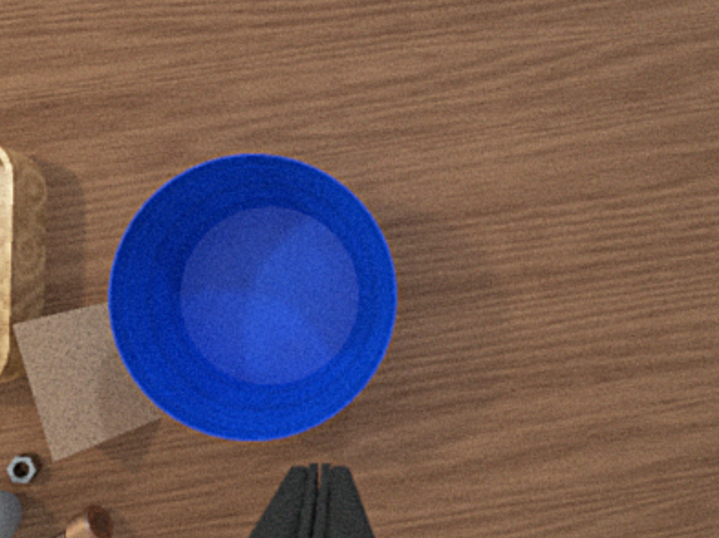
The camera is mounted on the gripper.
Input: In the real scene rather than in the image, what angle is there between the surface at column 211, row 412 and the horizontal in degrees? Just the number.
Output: 74
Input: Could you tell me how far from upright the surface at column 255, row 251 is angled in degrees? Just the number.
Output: 90
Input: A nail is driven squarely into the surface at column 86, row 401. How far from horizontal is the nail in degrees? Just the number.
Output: 53
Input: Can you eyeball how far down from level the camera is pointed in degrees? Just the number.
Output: 86
